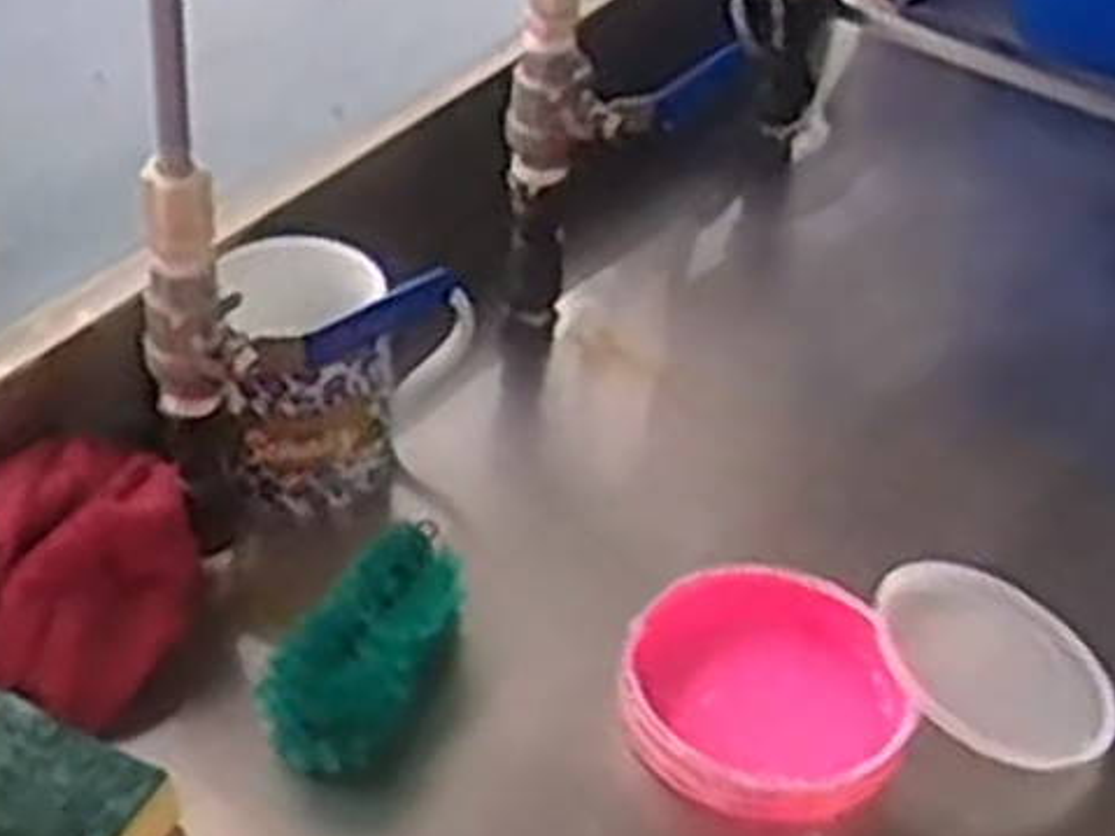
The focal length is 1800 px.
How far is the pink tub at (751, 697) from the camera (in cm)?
77.8
